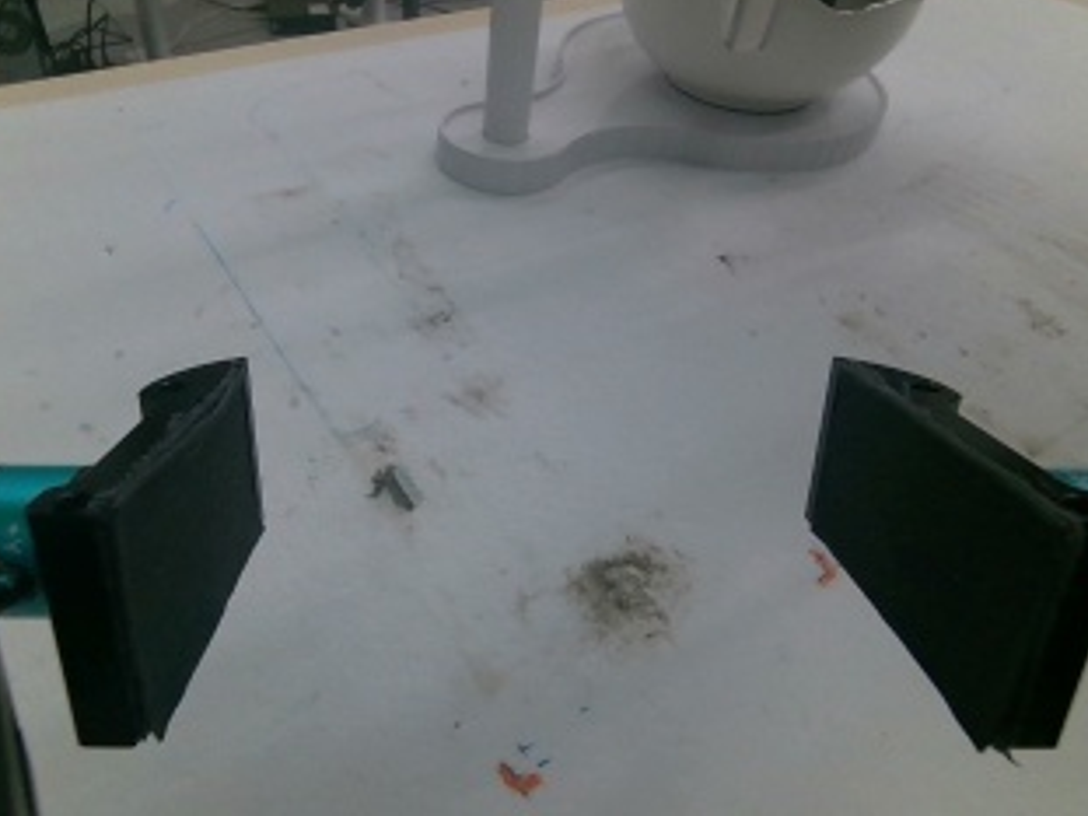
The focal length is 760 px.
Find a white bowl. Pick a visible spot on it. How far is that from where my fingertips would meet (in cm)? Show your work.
Where the fingertips would meet: pixel (538, 438), depth ~ 11.2 cm
White bowl: pixel (760, 40), depth ~ 31.1 cm
Forward = object depth - fingertip depth = 31.1 - 11.2 = 19.9 cm
Right of the fingertips ~ 11.1 cm
Down from the fingertips ~ -15.2 cm
Total distance = sqrt(forward**2 + right**2 + down**2) = sqrt(19.9**2 + 11.1**2 + (-15.2)**2) = 27.4 cm
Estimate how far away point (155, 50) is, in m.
1.65
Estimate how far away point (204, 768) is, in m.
0.15
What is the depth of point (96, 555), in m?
0.07
